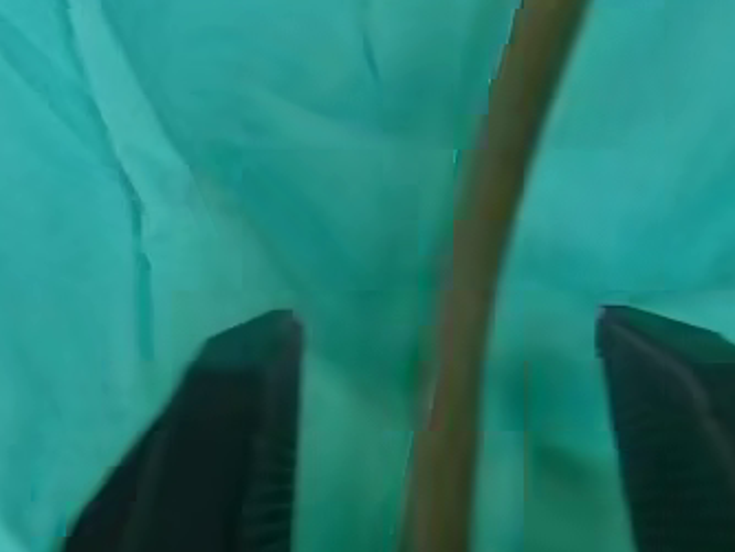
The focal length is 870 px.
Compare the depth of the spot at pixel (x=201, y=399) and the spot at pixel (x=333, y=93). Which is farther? The spot at pixel (x=333, y=93).
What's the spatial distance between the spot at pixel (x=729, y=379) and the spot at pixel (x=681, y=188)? Approximately 67 millimeters.
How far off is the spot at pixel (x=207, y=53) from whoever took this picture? Approximately 164 millimeters.
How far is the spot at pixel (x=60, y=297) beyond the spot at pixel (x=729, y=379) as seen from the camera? Approximately 72 millimeters.
